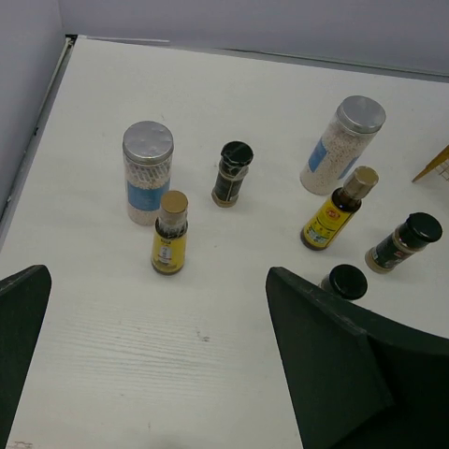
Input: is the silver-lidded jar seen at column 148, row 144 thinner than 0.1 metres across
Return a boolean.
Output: true
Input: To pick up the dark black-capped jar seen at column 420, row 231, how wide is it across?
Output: 0.035 metres
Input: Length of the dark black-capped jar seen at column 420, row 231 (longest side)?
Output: 0.107 metres
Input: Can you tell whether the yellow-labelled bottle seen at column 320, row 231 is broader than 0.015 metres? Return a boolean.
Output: true
